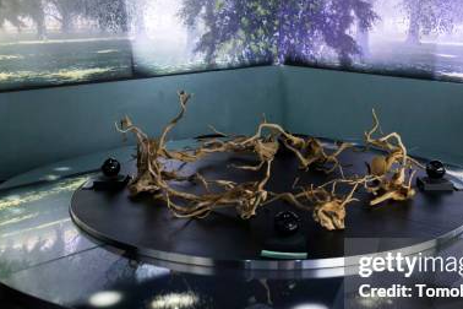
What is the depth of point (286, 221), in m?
1.713
